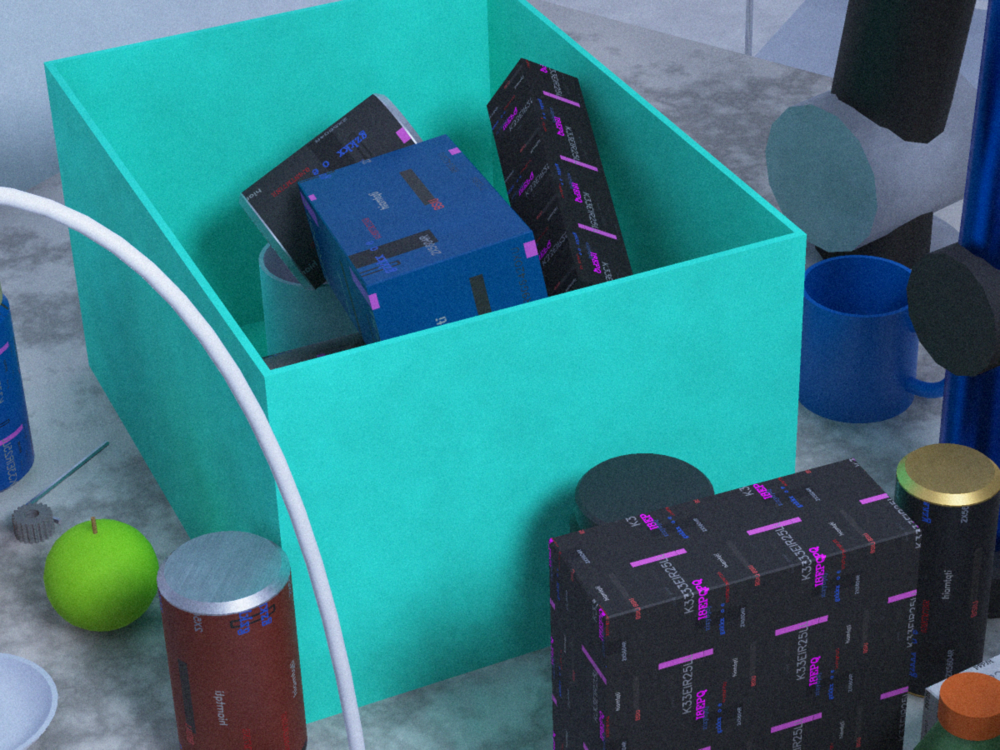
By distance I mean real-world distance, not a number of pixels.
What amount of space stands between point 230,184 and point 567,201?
11.32 inches

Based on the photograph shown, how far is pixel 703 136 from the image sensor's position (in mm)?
1777

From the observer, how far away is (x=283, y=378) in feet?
3.610

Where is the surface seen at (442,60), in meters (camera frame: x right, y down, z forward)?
(-0.038, -0.208, 1.518)

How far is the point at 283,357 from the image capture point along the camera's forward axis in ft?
4.440

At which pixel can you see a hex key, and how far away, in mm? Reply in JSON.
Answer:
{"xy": [67, 476], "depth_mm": 1411}

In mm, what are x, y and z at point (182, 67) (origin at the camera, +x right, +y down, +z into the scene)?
(-200, -193, 1440)

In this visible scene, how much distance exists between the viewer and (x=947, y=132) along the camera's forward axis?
4.866 feet

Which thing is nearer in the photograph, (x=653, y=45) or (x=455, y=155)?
(x=455, y=155)

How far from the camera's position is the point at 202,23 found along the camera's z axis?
1.840 metres

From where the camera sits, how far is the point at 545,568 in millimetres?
1234

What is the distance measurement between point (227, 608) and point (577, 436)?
0.690ft

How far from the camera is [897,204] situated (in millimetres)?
1469

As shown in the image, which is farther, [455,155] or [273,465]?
[455,155]

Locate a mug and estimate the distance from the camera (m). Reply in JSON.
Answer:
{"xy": [856, 347], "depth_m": 1.408}

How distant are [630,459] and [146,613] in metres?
0.315

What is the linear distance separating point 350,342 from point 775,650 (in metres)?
0.435

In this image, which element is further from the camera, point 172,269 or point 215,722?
point 172,269

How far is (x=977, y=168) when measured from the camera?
1.153m
